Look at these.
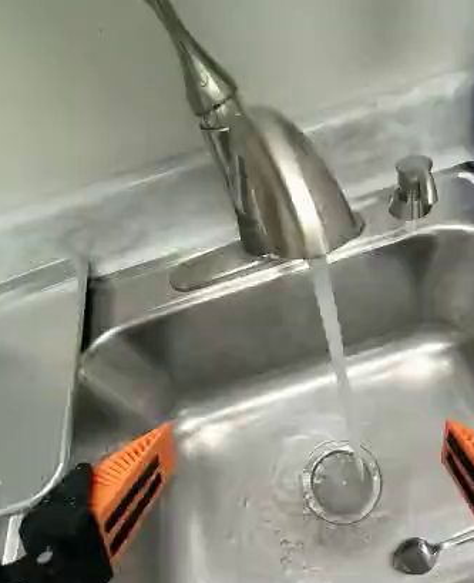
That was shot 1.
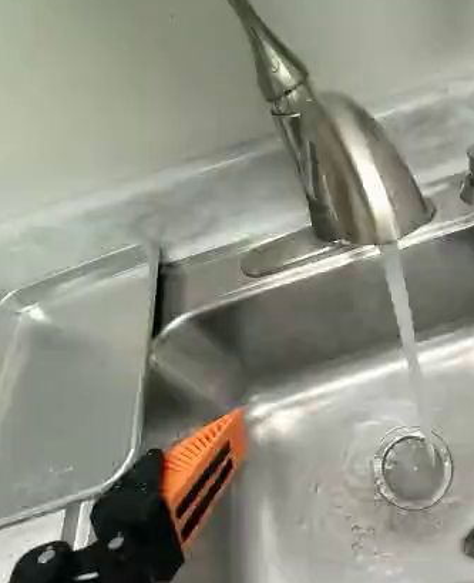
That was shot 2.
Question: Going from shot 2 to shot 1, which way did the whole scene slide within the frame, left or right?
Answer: Left

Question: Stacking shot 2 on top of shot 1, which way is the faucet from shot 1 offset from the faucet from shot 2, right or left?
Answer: Left

